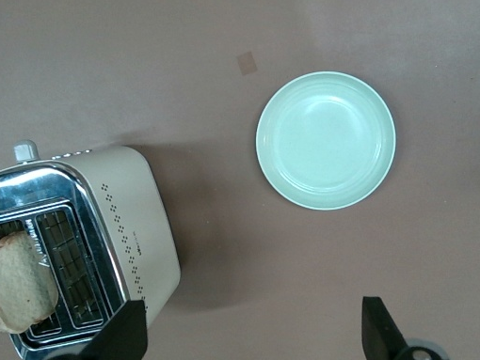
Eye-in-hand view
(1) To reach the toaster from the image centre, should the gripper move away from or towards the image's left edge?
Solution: towards
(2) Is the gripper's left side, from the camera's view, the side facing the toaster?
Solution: yes
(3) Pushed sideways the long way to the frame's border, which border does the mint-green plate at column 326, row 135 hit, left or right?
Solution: left
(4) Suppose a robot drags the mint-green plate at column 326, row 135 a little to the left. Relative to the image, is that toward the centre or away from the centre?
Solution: toward the centre
